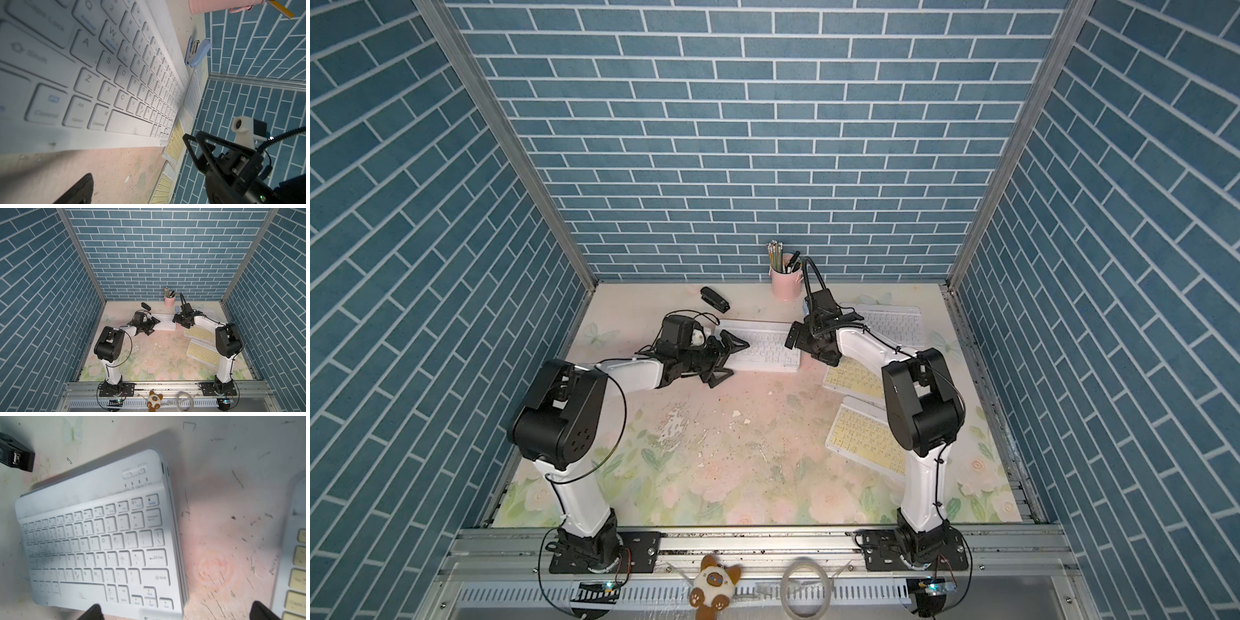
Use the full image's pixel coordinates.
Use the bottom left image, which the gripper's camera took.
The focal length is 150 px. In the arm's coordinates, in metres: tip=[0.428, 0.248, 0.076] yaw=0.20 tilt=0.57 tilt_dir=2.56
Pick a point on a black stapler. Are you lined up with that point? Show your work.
Black stapler: at (0, 450)
Where the gripper would land: (198, 573)
Offset right in the image ≈ -0.277 m
Offset up in the image ≈ 0.136 m
Image right, in the arm's axes = (cos(yaw), sin(yaw)) = (cos(0.20), sin(0.20)) = (0.980, 0.199)
Image up, in the arm's axes = (-sin(yaw), cos(yaw)) = (-0.199, 0.980)
Move = offset right * image right + offset up * image up = -0.277 * (0.980, 0.199) + 0.136 * (-0.199, 0.980) = (-0.299, 0.078) m
Goal = tip + move = (0.428, 0.248) + (-0.299, 0.078) = (0.129, 0.326) m
Length of the move = sqrt((-0.299)^2 + 0.078^2) = 0.309 m
Lined up (within 0.02 m)? 0.309 >= 0.02, so no
